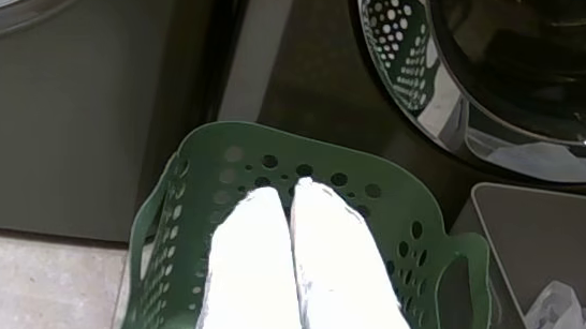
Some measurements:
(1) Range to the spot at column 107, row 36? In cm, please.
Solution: 74.0 cm.
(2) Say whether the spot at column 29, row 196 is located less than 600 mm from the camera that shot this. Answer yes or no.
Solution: No.
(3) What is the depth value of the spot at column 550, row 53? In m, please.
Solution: 0.745 m.
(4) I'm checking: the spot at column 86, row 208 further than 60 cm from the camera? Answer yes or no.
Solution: Yes.
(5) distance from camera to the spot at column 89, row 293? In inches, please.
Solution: 34.8 in.
